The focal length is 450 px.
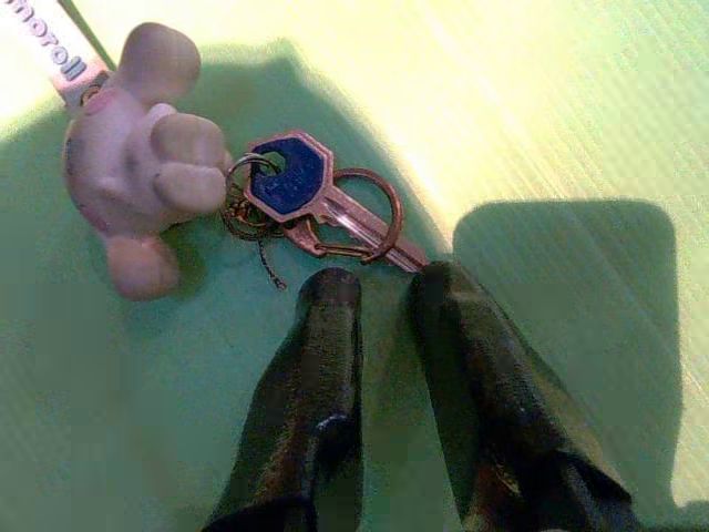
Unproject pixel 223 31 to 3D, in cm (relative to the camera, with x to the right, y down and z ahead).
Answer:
(-3.1, -5.5, 10.6)

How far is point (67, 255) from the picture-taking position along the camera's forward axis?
111mm

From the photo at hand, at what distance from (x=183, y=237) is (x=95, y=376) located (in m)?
0.040

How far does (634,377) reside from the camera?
0.104 meters

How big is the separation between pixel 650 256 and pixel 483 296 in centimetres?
4.7

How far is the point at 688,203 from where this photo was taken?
9.9cm

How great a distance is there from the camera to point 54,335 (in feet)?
0.370

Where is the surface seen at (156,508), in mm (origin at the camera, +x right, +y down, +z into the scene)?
(-49, 61, 112)

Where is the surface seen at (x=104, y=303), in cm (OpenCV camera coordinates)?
(-6.1, 1.0, 11.0)

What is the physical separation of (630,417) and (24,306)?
0.147 m

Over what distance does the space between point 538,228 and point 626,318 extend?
1.15 inches

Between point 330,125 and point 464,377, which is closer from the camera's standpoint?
point 464,377

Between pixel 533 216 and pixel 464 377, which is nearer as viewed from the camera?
pixel 464 377

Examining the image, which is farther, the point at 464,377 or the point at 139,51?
the point at 139,51

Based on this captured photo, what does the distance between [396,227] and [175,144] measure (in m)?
0.050

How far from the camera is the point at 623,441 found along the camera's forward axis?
97 mm

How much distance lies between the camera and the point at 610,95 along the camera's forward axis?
0.328 ft

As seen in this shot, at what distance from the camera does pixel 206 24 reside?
10.5 centimetres

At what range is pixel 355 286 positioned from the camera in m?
0.098

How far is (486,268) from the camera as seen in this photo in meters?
0.105

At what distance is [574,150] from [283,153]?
6.7cm
